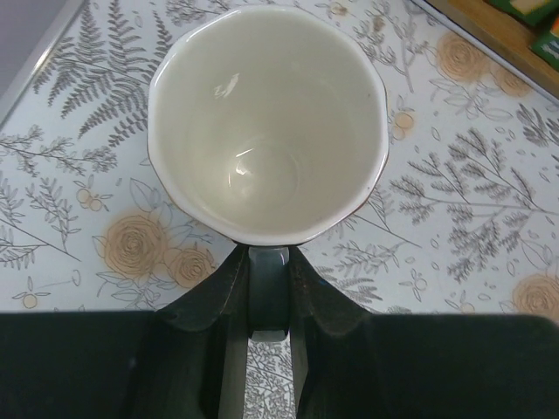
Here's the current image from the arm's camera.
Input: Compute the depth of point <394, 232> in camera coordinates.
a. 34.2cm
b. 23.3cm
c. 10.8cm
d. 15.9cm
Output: b
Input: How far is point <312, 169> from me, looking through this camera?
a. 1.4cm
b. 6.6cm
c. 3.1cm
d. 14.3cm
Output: d
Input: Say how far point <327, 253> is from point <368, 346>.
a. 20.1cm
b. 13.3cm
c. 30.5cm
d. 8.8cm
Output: a
